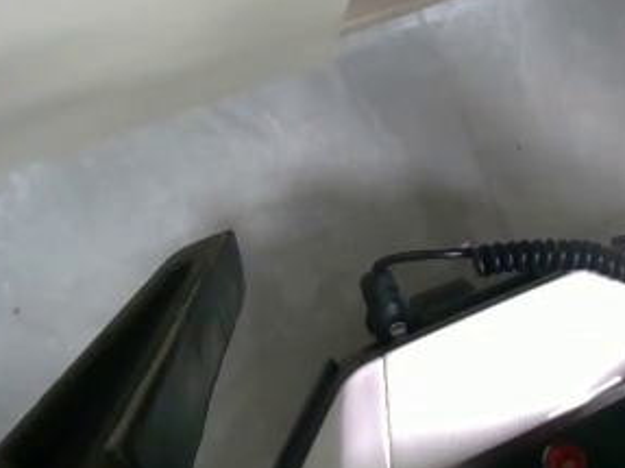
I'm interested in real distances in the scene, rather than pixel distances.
the spot at (480, 14)–the spot at (360, 410) distance - 43.6 cm
the spot at (615, 64) camera depth - 71.1 cm
nearer the camera, the spot at (360, 410) or the spot at (305, 109) - the spot at (360, 410)
3D distance between the spot at (599, 79) and the spot at (305, 109) - 30.4 cm
